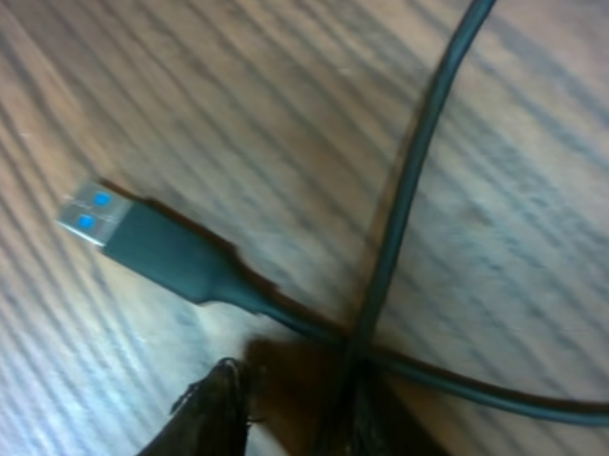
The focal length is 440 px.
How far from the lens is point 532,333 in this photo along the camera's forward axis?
94mm

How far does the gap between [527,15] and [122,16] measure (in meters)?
0.09

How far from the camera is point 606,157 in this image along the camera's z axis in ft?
0.30

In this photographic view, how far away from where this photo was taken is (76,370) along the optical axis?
0.10m

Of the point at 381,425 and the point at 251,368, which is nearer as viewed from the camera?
the point at 381,425

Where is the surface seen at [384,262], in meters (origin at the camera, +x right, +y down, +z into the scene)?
(0.017, 0.007, 0.095)

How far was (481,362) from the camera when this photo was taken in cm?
9.5

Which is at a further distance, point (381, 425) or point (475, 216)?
point (475, 216)

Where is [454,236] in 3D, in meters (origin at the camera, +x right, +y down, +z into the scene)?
(0.032, 0.002, 0.095)

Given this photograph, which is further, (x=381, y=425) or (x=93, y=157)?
(x=93, y=157)

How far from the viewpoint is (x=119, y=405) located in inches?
4.09

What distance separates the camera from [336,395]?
98mm

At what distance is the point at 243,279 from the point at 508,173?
6.2cm

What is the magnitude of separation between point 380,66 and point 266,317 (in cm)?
6.1

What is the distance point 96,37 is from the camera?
0.10 meters

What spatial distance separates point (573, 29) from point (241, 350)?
0.328 feet

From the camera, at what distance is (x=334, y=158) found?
0.10m

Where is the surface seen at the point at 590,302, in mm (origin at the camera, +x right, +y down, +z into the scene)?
(61, 16, 92)

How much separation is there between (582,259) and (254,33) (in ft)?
0.28

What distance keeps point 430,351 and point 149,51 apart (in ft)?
0.30

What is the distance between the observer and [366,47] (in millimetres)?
95
